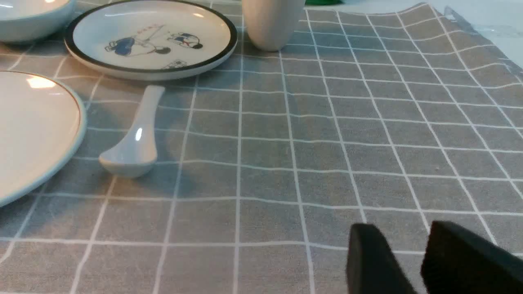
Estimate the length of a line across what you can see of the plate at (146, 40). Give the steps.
Physical size ≈ 18.7 cm
Opposite edges: (64, 40), (237, 40)
Size in pixels = 237 - 64 = 173 px
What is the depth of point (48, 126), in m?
0.317
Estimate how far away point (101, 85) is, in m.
0.382
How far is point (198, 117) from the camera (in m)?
0.363
